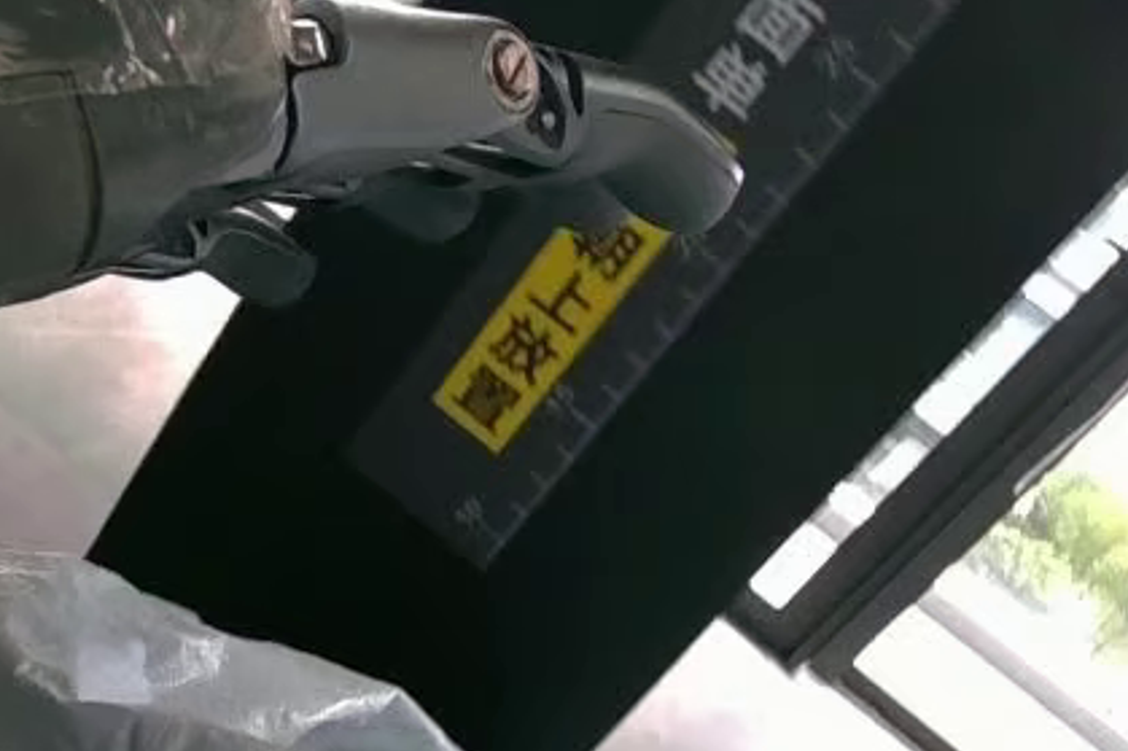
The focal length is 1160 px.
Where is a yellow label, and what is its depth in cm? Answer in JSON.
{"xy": [585, 267], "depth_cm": 26.2}
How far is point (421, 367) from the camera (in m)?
0.281
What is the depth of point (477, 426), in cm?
28.0
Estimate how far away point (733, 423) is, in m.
0.258
